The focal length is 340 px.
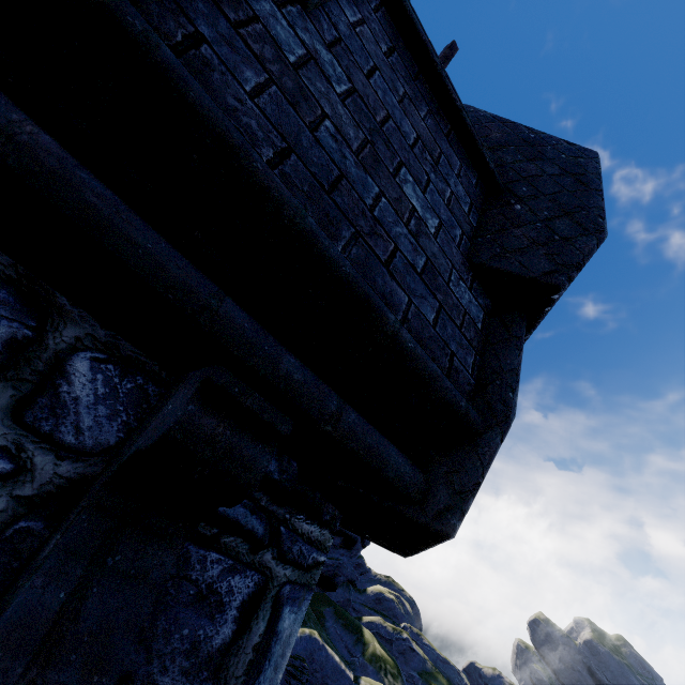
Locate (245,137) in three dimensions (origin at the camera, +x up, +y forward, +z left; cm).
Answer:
(63, 105, 30)

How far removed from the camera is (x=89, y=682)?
31.9 inches

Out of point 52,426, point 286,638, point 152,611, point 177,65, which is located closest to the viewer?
point 177,65

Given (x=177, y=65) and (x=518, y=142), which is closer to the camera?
(x=177, y=65)

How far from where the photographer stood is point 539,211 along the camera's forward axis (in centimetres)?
223

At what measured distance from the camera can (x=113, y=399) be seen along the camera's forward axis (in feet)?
3.64

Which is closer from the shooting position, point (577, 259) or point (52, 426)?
point (52, 426)

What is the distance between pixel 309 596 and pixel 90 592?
99 centimetres

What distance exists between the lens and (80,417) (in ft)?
3.43

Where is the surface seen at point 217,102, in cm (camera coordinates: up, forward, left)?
(71, 101, 37)

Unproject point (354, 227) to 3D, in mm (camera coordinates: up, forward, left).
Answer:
(446, 1328, -48)

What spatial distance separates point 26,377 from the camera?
0.98m

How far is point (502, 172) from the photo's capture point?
2514 millimetres

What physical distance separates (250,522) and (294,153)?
4.52ft

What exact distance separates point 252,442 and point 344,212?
0.88 metres

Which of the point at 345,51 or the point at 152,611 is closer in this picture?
the point at 152,611

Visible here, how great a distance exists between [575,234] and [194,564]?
2565mm

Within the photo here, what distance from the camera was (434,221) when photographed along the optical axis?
177cm

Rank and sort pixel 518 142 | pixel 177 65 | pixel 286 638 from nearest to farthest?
pixel 177 65 → pixel 286 638 → pixel 518 142

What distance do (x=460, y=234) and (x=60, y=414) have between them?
1.96 m

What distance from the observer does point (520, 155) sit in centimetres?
267

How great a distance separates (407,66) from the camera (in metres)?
1.90

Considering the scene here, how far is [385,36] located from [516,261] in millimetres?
1379
